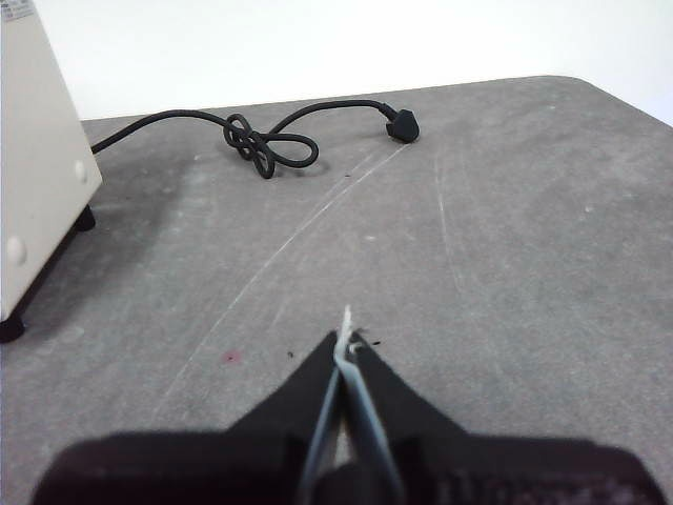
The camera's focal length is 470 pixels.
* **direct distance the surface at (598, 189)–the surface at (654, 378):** 21.4 cm.
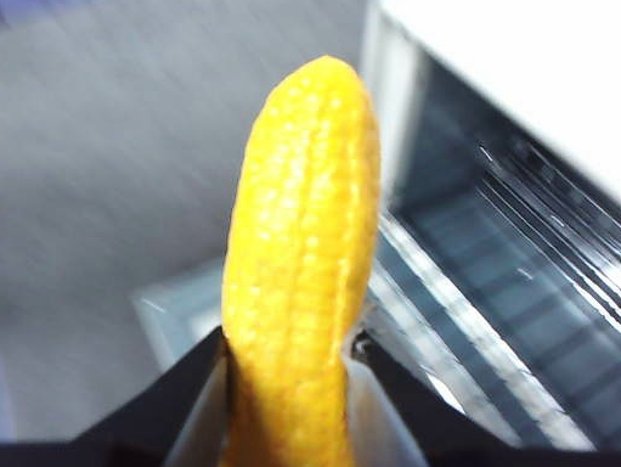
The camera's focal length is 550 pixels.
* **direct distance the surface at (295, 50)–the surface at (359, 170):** 45.1 cm.
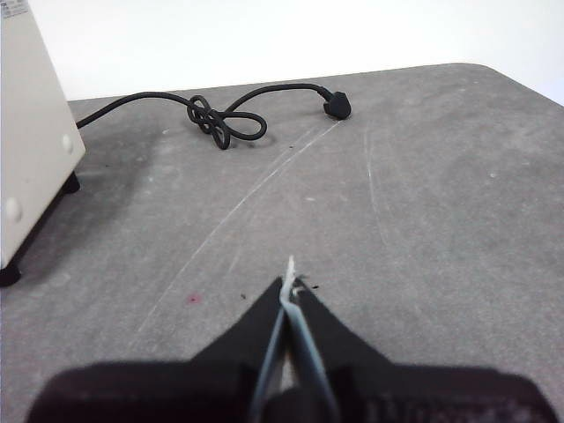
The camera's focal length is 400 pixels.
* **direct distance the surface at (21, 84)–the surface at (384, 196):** 32.4 cm.
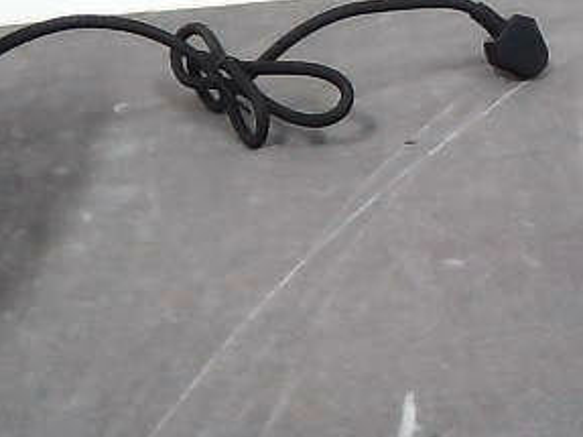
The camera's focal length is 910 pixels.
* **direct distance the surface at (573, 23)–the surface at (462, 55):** 9.0 cm.
